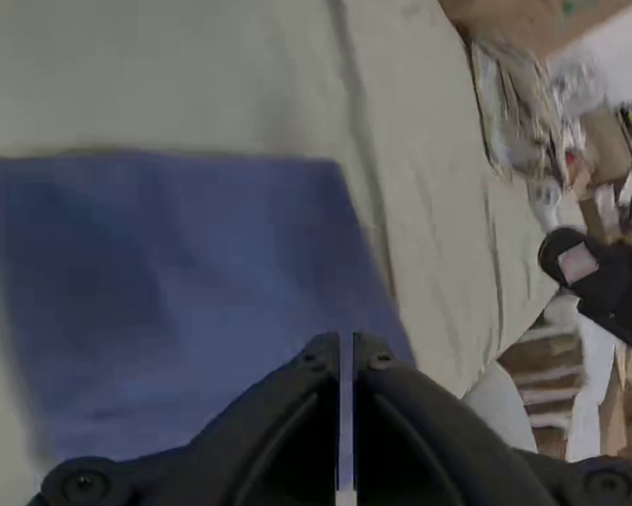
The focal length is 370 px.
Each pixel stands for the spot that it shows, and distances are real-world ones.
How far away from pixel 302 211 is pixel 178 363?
128 mm

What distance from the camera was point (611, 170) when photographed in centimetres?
128.8

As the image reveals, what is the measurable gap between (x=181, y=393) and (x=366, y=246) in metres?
0.171

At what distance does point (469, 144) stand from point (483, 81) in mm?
209

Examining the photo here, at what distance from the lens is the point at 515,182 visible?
580 millimetres

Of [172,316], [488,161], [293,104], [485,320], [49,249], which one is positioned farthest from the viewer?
[488,161]

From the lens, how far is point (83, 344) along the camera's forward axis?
14.8 centimetres

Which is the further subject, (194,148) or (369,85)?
(369,85)

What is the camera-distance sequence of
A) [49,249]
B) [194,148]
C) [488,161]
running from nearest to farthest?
[49,249] → [194,148] → [488,161]

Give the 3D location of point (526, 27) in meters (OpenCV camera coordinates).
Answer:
(0.538, -0.558, 0.716)

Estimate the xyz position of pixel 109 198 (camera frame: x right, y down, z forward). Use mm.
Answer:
(-107, -24, 172)

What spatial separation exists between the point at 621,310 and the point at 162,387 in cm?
25.5

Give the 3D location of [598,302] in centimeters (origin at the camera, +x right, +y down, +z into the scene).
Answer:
(16.8, 3.8, 18.1)

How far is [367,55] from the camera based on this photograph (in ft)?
1.249

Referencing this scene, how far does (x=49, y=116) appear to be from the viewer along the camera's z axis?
0.164 m

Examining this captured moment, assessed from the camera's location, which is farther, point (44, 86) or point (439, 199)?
point (439, 199)

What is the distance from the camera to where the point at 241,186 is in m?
0.226

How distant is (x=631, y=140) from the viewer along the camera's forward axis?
175.2 centimetres

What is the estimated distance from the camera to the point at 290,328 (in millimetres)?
223

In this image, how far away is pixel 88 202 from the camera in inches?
6.46

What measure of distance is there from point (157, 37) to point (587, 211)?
48.34 inches

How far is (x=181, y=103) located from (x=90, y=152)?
0.072m

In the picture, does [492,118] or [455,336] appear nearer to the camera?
[455,336]
